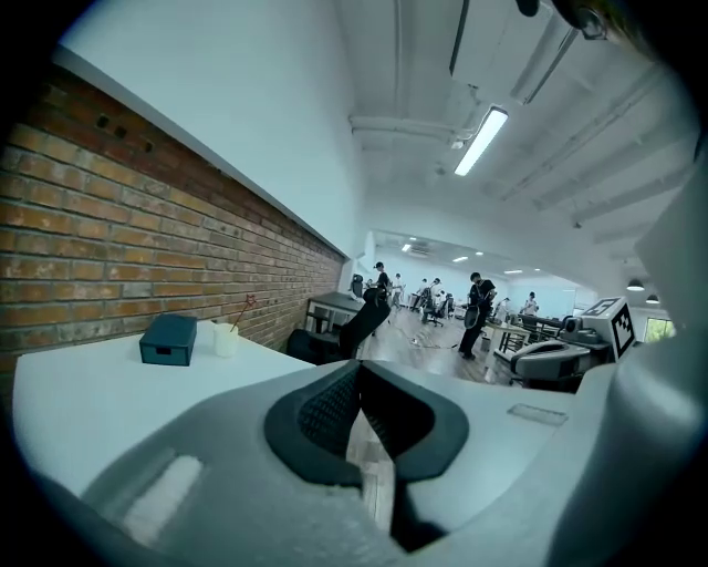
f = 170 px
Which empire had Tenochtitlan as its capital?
the Aztec Empire
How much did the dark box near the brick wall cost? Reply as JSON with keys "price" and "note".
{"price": null, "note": "can't tell the price from a photo"}
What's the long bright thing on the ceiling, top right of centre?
a ceiling light
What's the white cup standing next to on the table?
a dark blue-grey box
the depth at the surface at (433, 265)?
Approx. 451 centimetres
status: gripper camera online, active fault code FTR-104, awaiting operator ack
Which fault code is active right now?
The active fault code is FTR-104.
